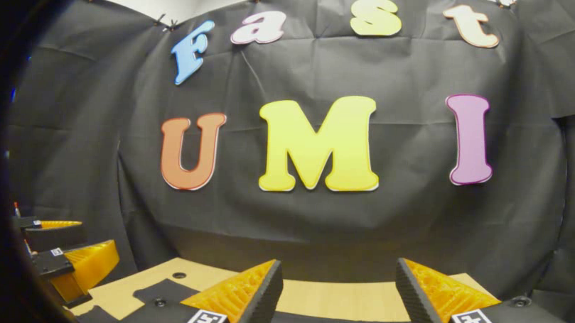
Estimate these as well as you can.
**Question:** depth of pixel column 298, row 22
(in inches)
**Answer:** 30.8 in

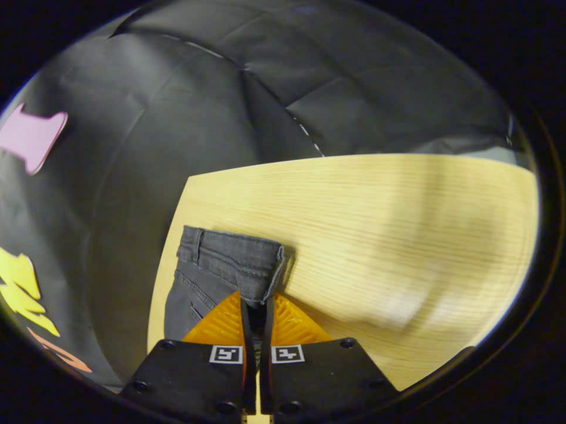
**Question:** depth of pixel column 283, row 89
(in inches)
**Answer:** 20.1 in

